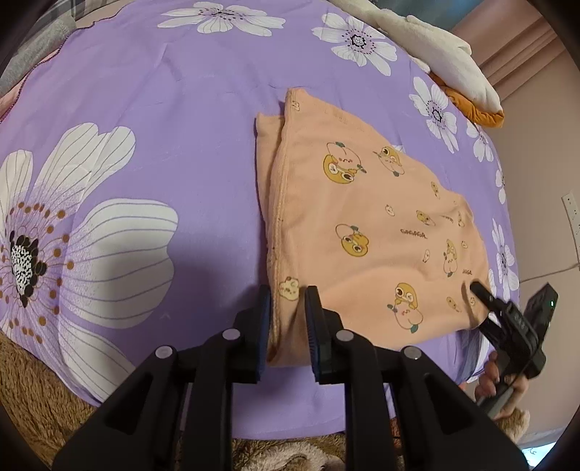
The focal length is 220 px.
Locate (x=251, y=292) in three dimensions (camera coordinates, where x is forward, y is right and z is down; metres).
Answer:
(0.129, -0.024, 0.034)

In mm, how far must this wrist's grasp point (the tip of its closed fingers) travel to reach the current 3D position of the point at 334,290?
27

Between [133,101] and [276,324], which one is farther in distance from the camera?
[133,101]

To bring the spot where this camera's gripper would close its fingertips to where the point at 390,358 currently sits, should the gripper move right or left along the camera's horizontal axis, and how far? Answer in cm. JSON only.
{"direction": "right", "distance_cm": 3.8}

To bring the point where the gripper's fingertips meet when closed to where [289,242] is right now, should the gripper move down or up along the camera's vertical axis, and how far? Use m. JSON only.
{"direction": "up", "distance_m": 0.031}

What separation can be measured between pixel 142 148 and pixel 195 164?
4.5 centimetres

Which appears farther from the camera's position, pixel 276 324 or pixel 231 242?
pixel 231 242

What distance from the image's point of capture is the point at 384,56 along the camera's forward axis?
0.393 metres

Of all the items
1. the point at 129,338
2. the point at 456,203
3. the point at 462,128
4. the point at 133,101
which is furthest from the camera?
the point at 462,128

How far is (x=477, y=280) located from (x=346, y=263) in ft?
0.806

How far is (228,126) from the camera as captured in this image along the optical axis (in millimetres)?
163

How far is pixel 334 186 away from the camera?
0.167 meters

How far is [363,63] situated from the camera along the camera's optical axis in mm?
359

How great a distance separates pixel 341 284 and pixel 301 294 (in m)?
0.031

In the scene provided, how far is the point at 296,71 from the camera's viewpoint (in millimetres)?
243

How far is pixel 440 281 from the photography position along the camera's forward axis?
0.195 m

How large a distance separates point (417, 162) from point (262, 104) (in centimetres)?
20.9

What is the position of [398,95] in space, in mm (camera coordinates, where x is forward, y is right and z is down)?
(378, 238, -313)

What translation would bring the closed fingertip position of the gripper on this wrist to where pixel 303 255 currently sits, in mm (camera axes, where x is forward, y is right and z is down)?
(3, 8, -24)

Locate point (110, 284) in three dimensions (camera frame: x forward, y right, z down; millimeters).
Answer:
(93, -102, 27)

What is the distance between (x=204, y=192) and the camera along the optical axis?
137 mm

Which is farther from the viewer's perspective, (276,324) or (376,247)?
(376,247)

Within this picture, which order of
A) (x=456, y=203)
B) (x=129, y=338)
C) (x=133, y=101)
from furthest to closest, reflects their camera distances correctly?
(x=456, y=203)
(x=133, y=101)
(x=129, y=338)

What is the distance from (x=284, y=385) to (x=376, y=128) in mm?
311

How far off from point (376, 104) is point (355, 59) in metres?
0.173

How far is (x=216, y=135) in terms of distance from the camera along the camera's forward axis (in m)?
0.155

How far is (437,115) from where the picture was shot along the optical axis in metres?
0.457
